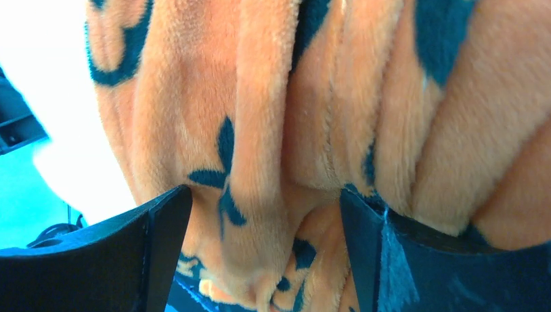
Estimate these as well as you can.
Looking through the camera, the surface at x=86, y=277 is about 6.8 cm away.
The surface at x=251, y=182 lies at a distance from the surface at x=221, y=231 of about 4.1 cm.
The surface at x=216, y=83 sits 12.2 cm from the camera.
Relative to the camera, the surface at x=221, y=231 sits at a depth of 14.7 cm.
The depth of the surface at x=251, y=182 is 12.2 cm.
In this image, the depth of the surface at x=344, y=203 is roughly 13.9 cm.
